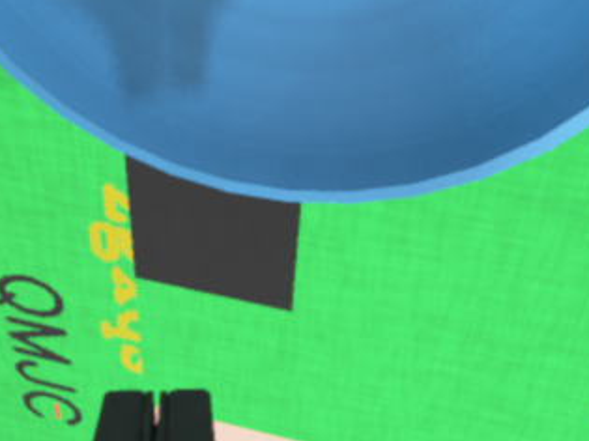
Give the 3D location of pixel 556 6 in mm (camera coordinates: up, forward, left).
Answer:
(38, 151, -46)

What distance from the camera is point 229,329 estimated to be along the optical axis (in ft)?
0.84

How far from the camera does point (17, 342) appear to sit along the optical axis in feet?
0.94

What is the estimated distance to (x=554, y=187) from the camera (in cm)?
19.9

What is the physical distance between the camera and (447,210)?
0.688 feet

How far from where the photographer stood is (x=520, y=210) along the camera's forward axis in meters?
0.20

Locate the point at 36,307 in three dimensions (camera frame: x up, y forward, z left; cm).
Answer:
(-2.8, 27.2, 8.4)

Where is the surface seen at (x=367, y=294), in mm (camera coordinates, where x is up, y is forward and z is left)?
(-20, 235, -20)

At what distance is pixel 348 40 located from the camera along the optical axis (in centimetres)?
17.3

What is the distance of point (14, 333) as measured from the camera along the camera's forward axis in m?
0.28

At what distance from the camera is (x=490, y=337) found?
0.23 metres

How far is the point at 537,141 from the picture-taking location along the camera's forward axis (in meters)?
0.15
